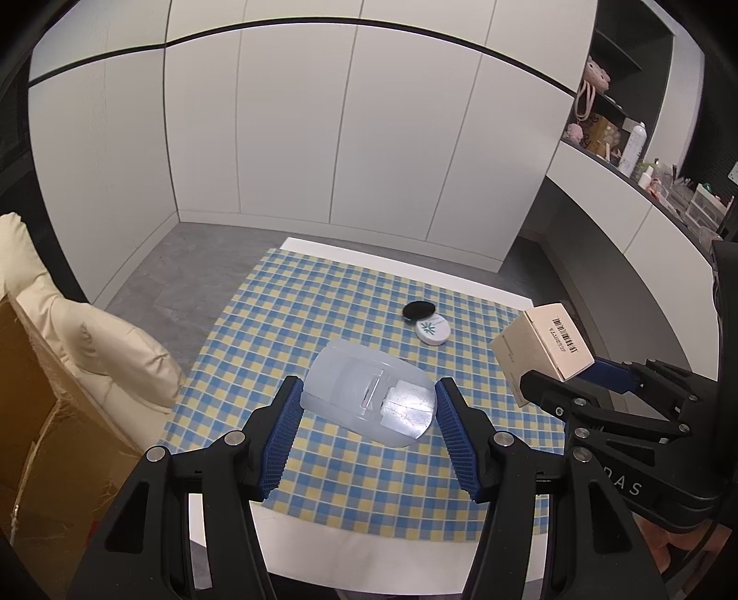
Need the camera-distance difference: point 169,157 minus point 593,363. A rough figure will do. Reply in plain English. By about 35 inches.
What is the distance between point 563,252 and point 189,196, measured point to point? A rough figure will do. Reply in plain English. It comes to 91 inches.
How far from the camera would you say point 567,218 is? A rough figure will do. Reply in plain English. Maybe 59 inches.
Can you tell how far point 189,196 is from the camera? A rough figure will do. Reply in plain English. 47 inches, roughly.
Which has the lower depth value, point 563,252 or point 577,487? Reply in plain English. Should be point 577,487.
What is the distance between the camera and point 385,266? A rough figure will do. Reply in plain English. The depth is 21 inches.
